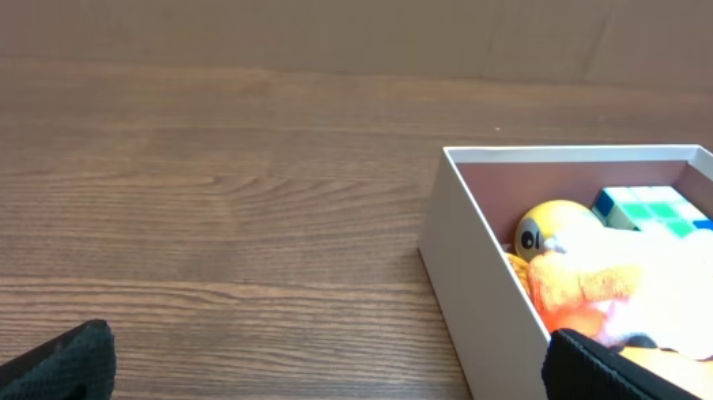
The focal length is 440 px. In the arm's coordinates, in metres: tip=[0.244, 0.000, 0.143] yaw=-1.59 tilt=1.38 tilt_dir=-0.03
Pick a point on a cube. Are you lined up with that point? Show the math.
Cube: pixel (652, 210)
Where the gripper would land if lowered vertically: below the picture
Error right in the picture ≈ 0.230 m
Error up in the picture ≈ 0.178 m
Picture right, in the arm's axes = (cos(yaw), sin(yaw)) = (cos(-1.59), sin(-1.59)) = (-0.019, -1.000)
Picture up, in the arm's axes = (-sin(yaw), cos(yaw)) = (1.000, -0.019)
Move = error right * picture right + error up * picture up = 0.230 * (-0.019, -1.000) + 0.178 * (1.000, -0.019) = (0.174, -0.233) m
New position = tip + move = (0.244, 0.000) + (0.174, -0.233) = (0.418, -0.233) m
Distance to move = sqrt(0.174^2 + (-0.233)^2) = 0.291 m
Lined up (within 0.02 m)? 0.291 >= 0.02, so no
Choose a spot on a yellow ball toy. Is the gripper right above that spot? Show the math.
Yellow ball toy: pixel (558, 214)
Where the gripper would land if lowered vertically: below the picture
Error right in the picture ≈ 0.160 m
Error up in the picture ≈ 0.171 m
Picture right, in the arm's axes = (cos(yaw), sin(yaw)) = (cos(-1.59), sin(-1.59)) = (-0.019, -1.000)
Picture up, in the arm's axes = (-sin(yaw), cos(yaw)) = (1.000, -0.019)
Move = error right * picture right + error up * picture up = 0.160 * (-0.019, -1.000) + 0.171 * (1.000, -0.019) = (0.168, -0.163) m
New position = tip + move = (0.244, 0.000) + (0.168, -0.163) = (0.412, -0.163) m
Distance to move = sqrt(0.168^2 + (-0.163)^2) = 0.234 m
Lined up (within 0.02 m)? 0.234 >= 0.02, so no
